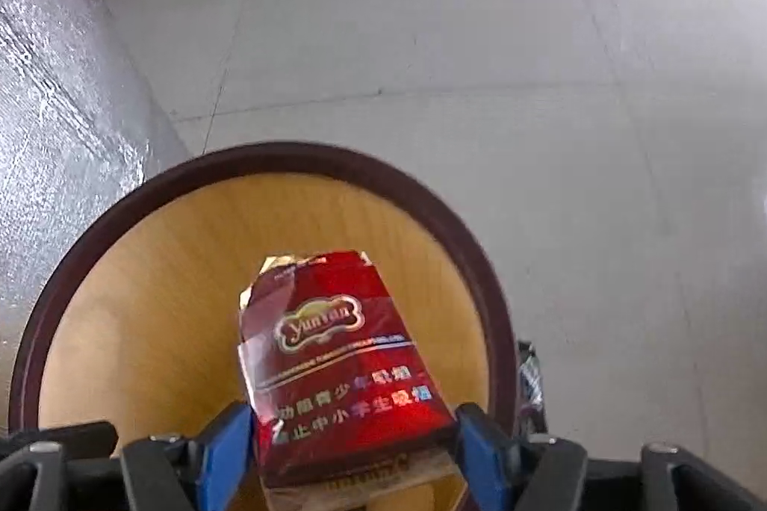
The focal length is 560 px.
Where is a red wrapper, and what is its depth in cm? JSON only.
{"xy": [343, 393], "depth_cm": 12.8}
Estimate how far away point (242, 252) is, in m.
0.339
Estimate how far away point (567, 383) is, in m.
0.718
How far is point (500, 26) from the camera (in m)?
1.060
